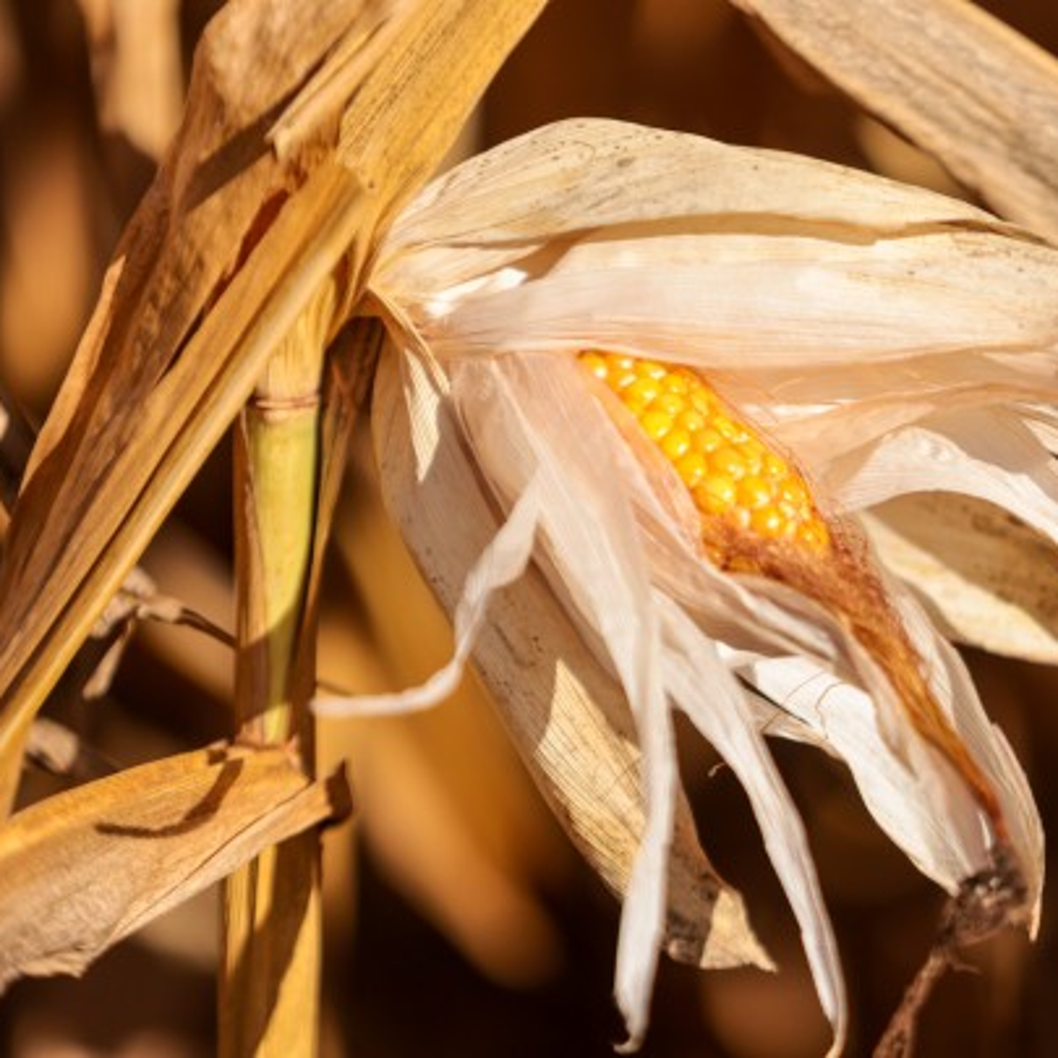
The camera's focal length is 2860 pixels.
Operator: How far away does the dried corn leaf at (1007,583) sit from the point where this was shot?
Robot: 75.9 centimeters
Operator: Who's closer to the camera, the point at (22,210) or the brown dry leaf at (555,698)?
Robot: The brown dry leaf at (555,698)
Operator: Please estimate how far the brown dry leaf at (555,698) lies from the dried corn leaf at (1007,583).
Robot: 14.7 centimeters
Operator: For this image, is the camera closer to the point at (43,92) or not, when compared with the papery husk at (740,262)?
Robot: No
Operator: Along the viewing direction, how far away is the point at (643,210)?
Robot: 63.5 centimeters
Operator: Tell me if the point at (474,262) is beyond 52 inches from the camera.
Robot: No
